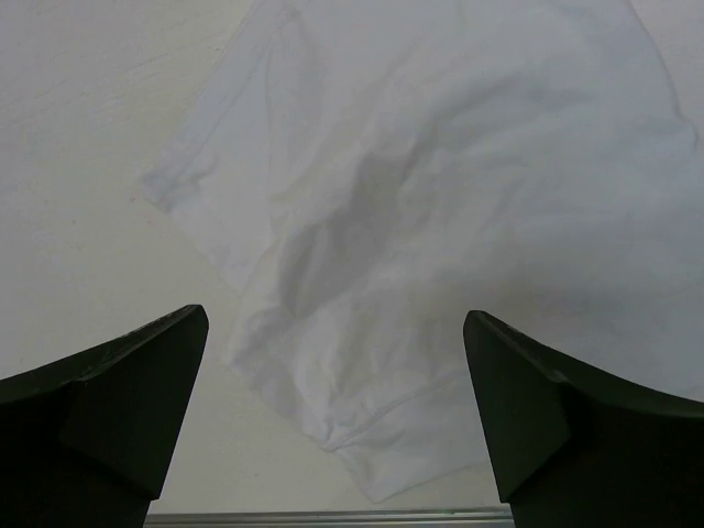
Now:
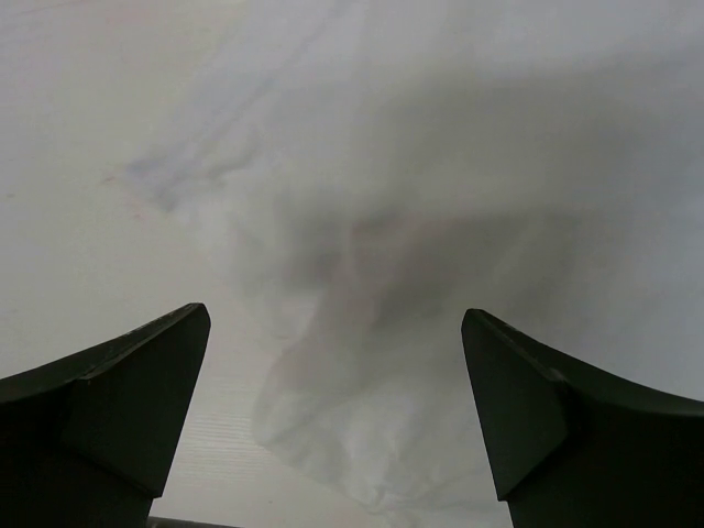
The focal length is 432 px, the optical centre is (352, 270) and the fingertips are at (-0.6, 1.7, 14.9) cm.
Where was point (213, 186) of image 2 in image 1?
[194, 188]
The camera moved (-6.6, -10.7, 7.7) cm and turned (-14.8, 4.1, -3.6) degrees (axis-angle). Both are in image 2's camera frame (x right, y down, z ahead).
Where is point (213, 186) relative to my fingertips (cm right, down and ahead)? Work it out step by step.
Match in image 1: (194, 188)
Lens distortion: small
Corrected for the turn = (194, 188) rotated by (14.8, -4.1, 3.6) degrees = (151, 46)
Disparity in y = 46 - 186 = -140 px
Pixels from centre = 46 - 270 = -224 px
Depth = (focal length * move down - pixels from centre * move ahead) / disparity = (432 * (-10.7) - (-224) * 7.7) / (-140) = (-4622.4 - (-1724.8)) / (-140) = -2897.6 / (-140) = 20.7 cm
Right of the camera = (x - centre x) * depth / focal length = (213 - 352) * 20.7 / 432 = -6.7 cm
Down from the camera = (y - centre y) * depth / focal length = (186 - 270) * 20.7 / 432 = -4.0 cm
From the fingertips = (right, down, depth) - fingertips = (-6.7, -4.0, 20.7) - (-0.6, 1.7, 14.9) = (-6.1, -5.7, 5.8) cm
Is that point where the fingertips would close? no
